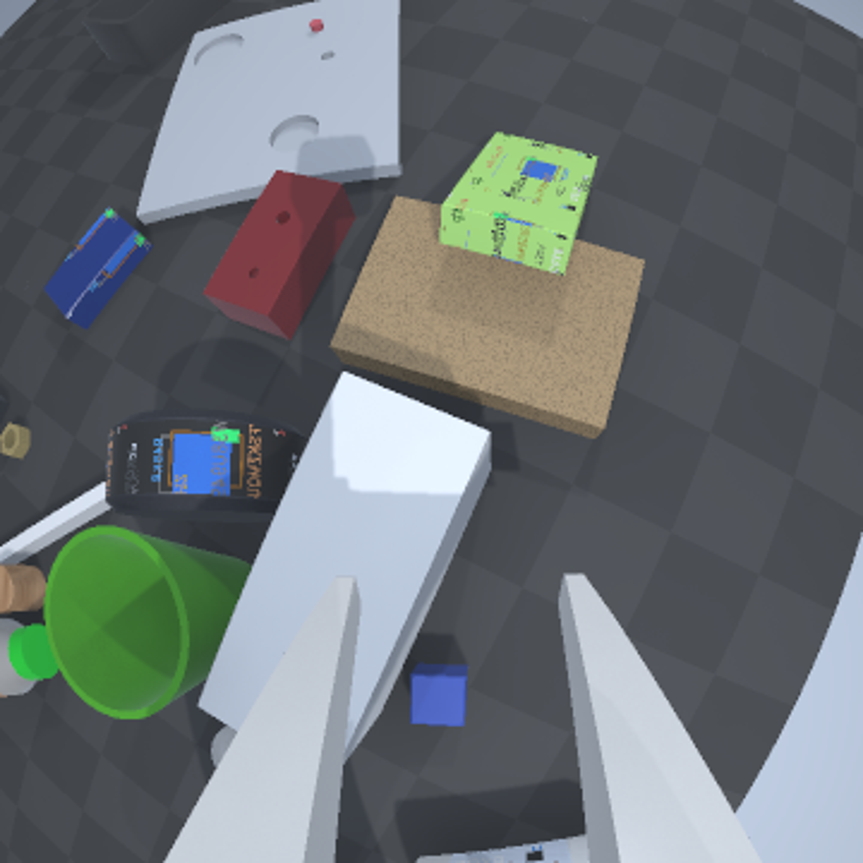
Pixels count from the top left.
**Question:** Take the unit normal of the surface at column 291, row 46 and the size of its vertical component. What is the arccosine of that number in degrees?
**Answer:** 0

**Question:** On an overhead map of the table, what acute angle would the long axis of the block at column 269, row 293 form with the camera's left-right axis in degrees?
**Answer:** 67

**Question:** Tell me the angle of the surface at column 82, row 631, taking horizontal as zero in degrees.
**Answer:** 84

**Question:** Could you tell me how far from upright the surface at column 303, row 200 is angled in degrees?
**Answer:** 90

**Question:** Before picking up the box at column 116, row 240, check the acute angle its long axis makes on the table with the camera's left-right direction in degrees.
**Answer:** 51

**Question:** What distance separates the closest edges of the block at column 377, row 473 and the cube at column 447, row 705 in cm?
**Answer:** 0.6

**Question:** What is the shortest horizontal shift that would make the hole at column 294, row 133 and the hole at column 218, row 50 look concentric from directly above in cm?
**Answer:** 13.7

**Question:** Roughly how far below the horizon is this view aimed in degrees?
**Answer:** 76

